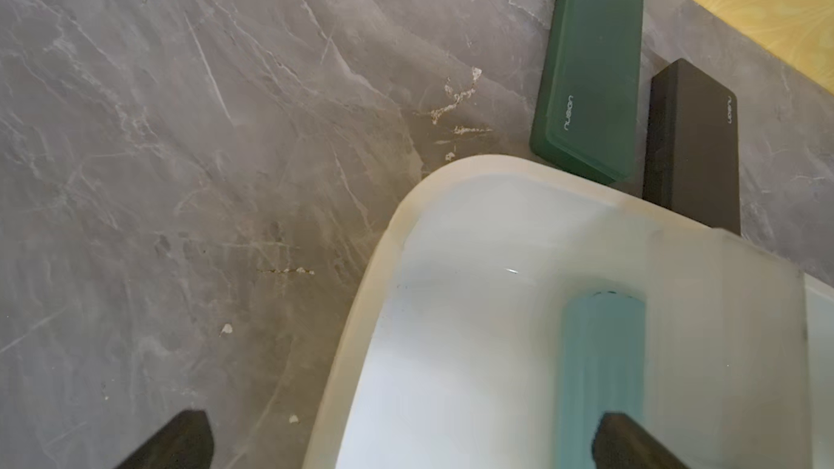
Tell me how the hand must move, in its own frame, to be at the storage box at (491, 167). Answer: Right: 3.9 cm, up: 2.5 cm and forward: 9.3 cm
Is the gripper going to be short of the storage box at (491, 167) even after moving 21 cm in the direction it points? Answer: No
